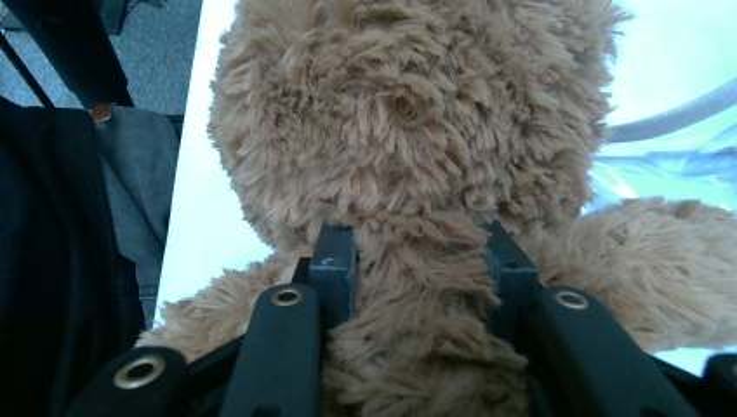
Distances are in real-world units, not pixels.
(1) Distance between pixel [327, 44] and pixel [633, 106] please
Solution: 242 mm.
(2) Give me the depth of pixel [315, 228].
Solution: 94 mm.
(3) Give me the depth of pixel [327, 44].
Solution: 83 mm.
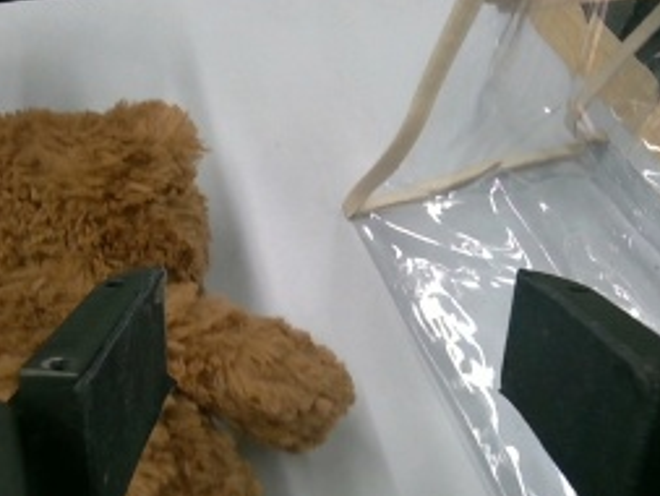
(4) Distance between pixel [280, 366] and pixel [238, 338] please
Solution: 18 mm.
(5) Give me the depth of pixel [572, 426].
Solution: 82 mm.
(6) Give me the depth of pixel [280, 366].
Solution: 199 mm.
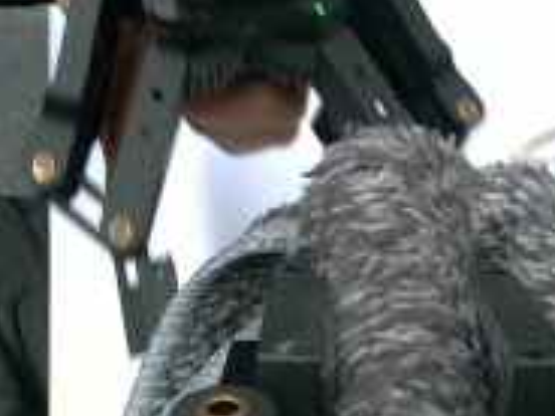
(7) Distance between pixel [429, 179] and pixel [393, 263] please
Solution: 30 mm.
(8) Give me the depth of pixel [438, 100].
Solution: 169 mm.
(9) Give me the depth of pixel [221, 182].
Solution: 384 mm.
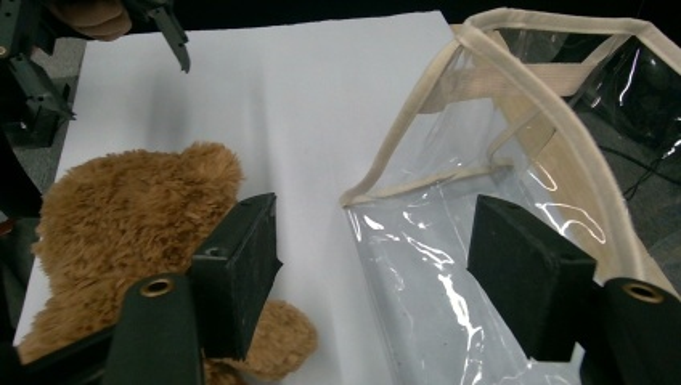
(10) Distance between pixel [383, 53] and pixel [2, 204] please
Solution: 561 mm.
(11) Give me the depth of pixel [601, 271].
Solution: 330 mm.
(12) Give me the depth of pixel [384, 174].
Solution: 379 mm.
